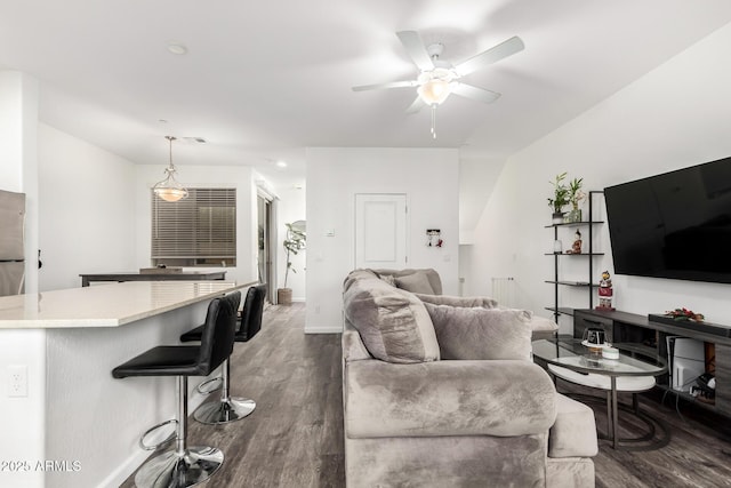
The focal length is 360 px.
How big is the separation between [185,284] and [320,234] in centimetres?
243

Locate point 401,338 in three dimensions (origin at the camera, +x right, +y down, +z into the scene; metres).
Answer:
(0.16, 0.42, 1.58)

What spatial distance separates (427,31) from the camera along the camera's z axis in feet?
8.26

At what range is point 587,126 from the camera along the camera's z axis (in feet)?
13.1

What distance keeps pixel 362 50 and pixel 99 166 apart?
4.66 meters

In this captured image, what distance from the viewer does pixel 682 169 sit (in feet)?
8.77

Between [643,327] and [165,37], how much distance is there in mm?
4282

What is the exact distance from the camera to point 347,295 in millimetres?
2109

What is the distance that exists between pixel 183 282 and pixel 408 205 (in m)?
3.25

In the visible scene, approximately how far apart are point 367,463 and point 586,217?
3796 mm

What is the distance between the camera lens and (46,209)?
14.3 feet

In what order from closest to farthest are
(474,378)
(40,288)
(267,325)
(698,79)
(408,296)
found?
(474,378) → (408,296) → (698,79) → (40,288) → (267,325)

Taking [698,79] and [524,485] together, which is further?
[698,79]

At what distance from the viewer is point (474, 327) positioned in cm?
169

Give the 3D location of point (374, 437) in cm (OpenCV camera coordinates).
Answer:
(4, 80, 149)

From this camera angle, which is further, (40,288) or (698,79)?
(40,288)

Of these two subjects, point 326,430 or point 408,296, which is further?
point 326,430

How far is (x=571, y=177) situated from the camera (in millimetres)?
4320

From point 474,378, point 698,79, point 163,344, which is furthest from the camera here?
point 698,79

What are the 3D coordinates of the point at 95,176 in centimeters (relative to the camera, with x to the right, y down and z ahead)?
(-393, -98, 518)

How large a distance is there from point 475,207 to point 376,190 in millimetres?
2750

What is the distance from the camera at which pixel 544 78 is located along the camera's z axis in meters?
3.19

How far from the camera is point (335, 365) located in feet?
12.1
